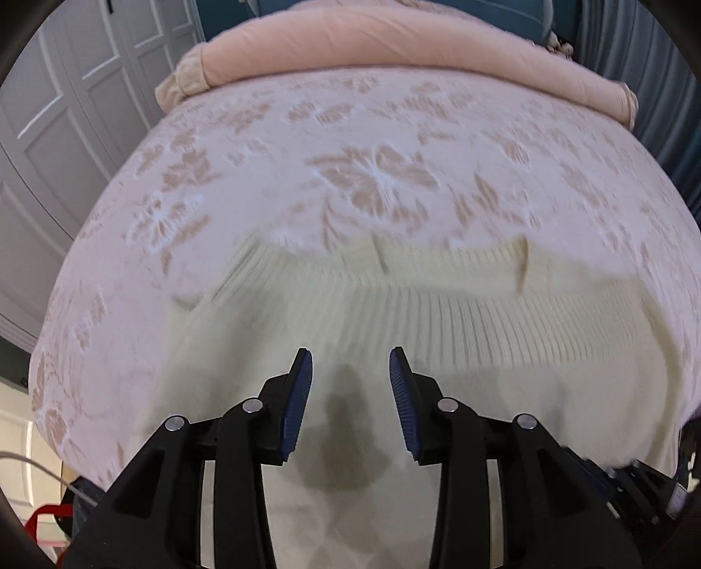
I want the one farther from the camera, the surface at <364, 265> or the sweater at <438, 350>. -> I'd go with the surface at <364, 265>.
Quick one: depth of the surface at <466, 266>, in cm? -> Its depth is about 20.9cm.
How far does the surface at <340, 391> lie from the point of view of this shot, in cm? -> Somewhere near 15.3cm.
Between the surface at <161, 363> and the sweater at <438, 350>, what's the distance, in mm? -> ~217mm
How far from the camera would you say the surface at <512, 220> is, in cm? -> About 24.3cm from the camera.
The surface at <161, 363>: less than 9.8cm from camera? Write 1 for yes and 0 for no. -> 0
